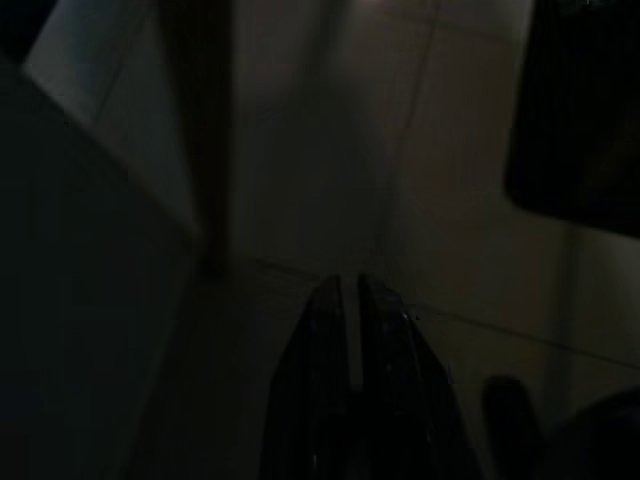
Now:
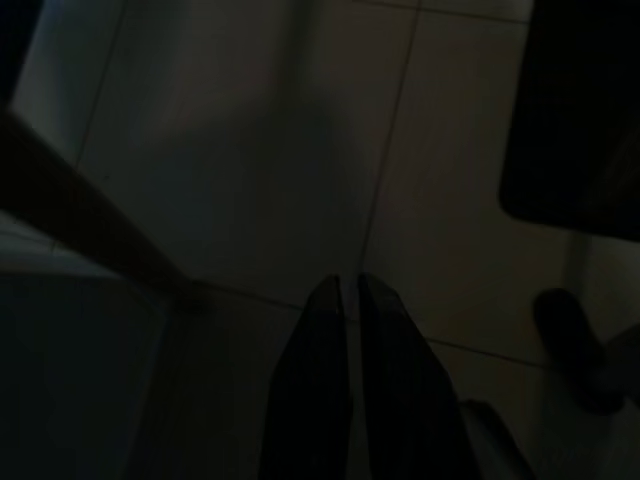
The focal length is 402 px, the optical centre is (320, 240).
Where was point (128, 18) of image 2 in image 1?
out of view
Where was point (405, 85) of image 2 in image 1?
[424, 82]
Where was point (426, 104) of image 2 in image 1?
[443, 100]
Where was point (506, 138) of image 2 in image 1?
[512, 136]
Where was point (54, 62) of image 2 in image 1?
[73, 20]
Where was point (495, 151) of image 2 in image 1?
[502, 146]
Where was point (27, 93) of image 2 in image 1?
[39, 45]
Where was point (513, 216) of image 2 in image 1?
[519, 203]
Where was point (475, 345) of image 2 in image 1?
[488, 318]
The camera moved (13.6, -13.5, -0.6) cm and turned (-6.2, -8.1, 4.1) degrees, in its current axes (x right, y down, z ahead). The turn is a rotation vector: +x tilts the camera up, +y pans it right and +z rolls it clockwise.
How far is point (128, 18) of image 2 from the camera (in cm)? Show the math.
In image 1: out of view, so can't triangulate
Depth by eye ≈ 84.4 cm
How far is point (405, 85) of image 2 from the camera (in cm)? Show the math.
In image 1: (424, 82)
Lens distortion: small
Without the rotation = (424, 82) rotated by (6.2, 8.1, -4.1) degrees = (480, 10)
Disparity in x = 480 - 405 = 75 px
Pixels from centre = 480 - 320 = 160 px
Depth = (focal length × move right - pixels from centre × move ahead) / disparity = (402 × 13.6 - 160 × (-0.6)) / 75 = (5467.2 - (-96)) / 75 = 5563.2 / 75 = 74.2 cm
